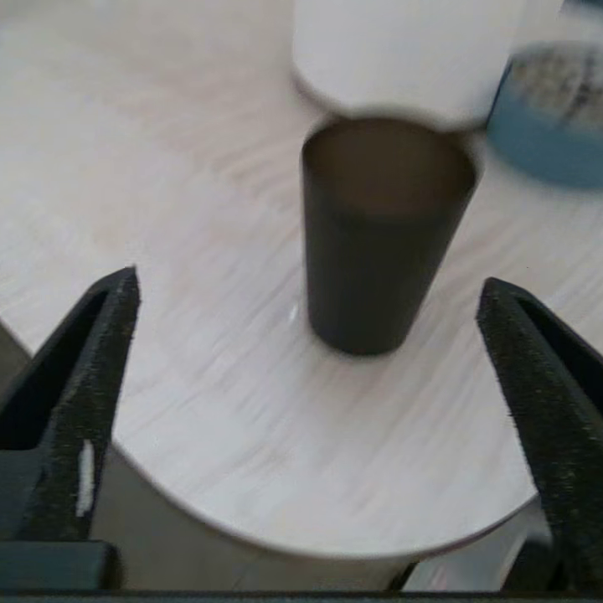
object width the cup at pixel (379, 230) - 6.8cm
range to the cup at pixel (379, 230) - 22.2cm
